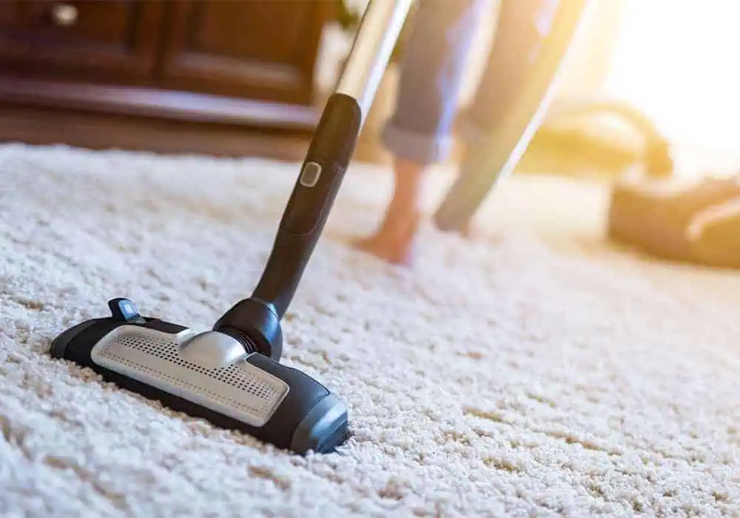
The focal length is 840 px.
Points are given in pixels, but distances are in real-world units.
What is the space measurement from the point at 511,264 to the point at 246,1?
0.93 meters

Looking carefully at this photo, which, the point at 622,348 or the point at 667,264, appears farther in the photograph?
the point at 667,264

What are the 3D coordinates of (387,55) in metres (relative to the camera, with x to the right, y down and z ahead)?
(0.02, -0.18, 0.75)

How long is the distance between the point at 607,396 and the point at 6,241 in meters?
0.64

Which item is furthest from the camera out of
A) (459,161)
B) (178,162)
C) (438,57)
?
(459,161)

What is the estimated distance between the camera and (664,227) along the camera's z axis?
147 cm

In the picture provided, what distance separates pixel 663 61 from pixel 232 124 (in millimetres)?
1540

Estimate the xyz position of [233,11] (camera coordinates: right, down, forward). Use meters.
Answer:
(-0.30, -0.54, 1.82)

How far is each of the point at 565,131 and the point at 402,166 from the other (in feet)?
5.18

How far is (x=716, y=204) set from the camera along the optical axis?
147 cm

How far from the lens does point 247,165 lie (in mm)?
1560

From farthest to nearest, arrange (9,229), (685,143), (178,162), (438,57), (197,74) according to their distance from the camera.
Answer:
1. (685,143)
2. (197,74)
3. (178,162)
4. (438,57)
5. (9,229)

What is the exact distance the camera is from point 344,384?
736 mm

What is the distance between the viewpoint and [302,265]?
0.72 meters

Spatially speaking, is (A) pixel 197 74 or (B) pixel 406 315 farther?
(A) pixel 197 74

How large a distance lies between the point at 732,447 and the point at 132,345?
539mm

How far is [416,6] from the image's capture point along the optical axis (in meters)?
1.19

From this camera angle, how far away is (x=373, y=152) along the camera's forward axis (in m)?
2.00

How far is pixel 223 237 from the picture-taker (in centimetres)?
111

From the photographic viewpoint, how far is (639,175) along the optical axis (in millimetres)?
1655

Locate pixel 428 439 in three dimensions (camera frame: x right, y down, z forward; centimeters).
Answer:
(5, 14, 66)

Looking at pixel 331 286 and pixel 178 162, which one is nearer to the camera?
pixel 331 286

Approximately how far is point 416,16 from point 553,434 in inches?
26.1
